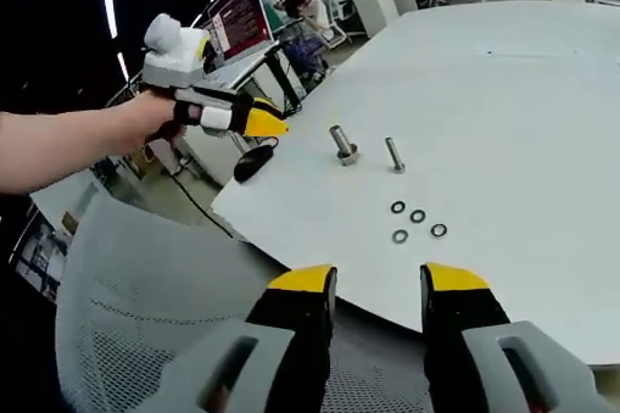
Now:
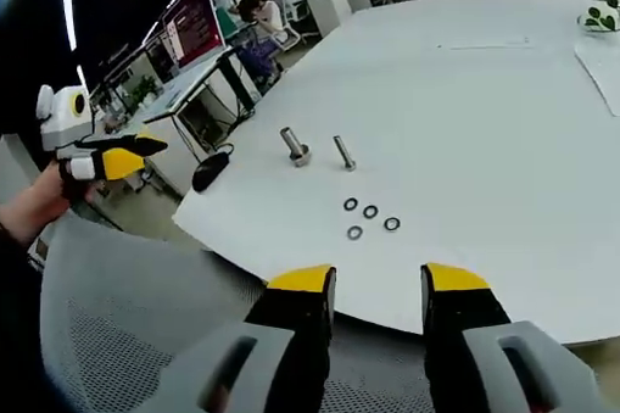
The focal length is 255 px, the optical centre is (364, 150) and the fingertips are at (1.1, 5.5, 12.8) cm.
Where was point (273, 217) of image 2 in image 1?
[316, 214]
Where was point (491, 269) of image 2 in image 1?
[518, 285]
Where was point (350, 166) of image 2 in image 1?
[399, 168]
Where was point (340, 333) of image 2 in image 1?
[371, 334]
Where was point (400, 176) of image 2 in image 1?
[449, 182]
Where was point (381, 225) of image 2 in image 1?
[428, 230]
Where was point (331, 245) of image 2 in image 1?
[375, 247]
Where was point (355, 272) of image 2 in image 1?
[395, 275]
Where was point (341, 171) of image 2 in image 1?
[390, 173]
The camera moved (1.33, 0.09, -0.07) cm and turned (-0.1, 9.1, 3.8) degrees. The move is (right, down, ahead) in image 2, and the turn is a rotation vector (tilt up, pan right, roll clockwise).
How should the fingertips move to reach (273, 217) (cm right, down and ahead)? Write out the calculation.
Match in image 1: (316, 214)
Lens distortion: small
Without the rotation = (316, 214) rotated by (0.1, -9.1, -3.8) degrees = (277, 221)
Shift in x = 277 − 273 = 4 px, too small to triangulate
Depth ≈ 35.1 cm
Right of the camera ≈ -13.4 cm
Down from the camera ≈ 9.9 cm
From the fingertips = (right, down, depth) − fingertips = (-13.4, 9.9, 35.1) − (1.1, 5.5, 12.8) = (-14.5, 4.4, 22.3) cm
Between the fingers? no
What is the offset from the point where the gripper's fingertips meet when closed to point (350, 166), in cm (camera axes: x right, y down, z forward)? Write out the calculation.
Match in image 1: (399, 168)
Lens distortion: small
Without the rotation = (399, 168) rotated by (0.1, -9.1, -3.8) degrees = (359, 166)
Shift in x = 359 − 350 = 9 px, too small to triangulate
Depth ≈ 36.8 cm
Right of the camera = (x − centre x) × depth / focal length = (350 − 364) × 36.8 / 255 = -2.0 cm
Down from the camera = (y − centre y) × depth / focal length = (166 − 150) × 36.8 / 255 = 2.3 cm
From the fingertips = (right, down, depth) − fingertips = (-2.0, 2.3, 36.8) − (1.1, 5.5, 12.8) = (-3.1, -3.2, 24.0) cm
Between the fingers? no
